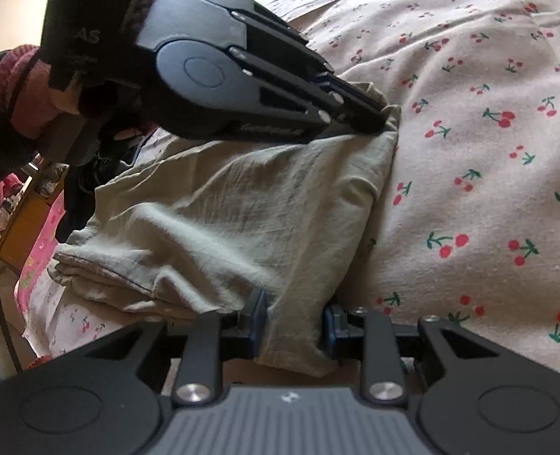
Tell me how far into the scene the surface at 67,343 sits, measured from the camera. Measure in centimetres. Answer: About 27.0cm.
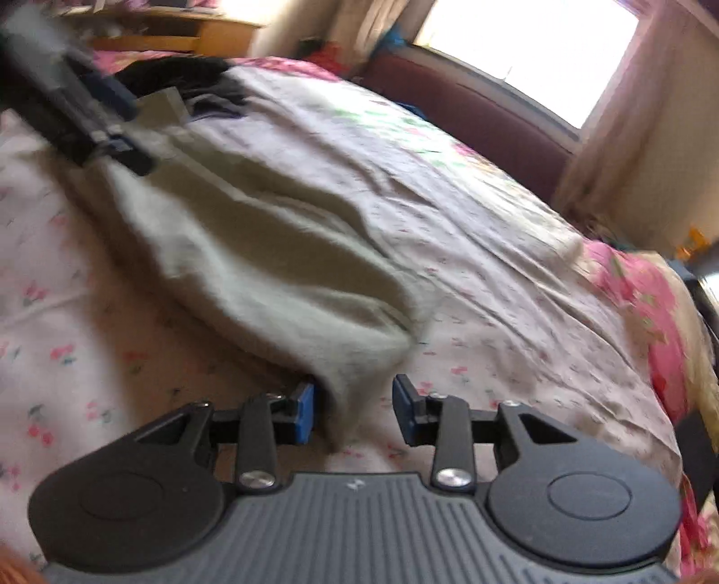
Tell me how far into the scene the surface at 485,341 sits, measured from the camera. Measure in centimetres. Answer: About 29.4cm.
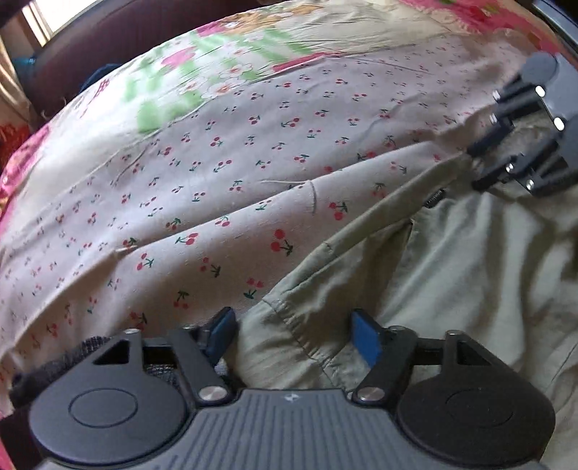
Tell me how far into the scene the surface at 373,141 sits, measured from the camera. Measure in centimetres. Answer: About 20.5cm.
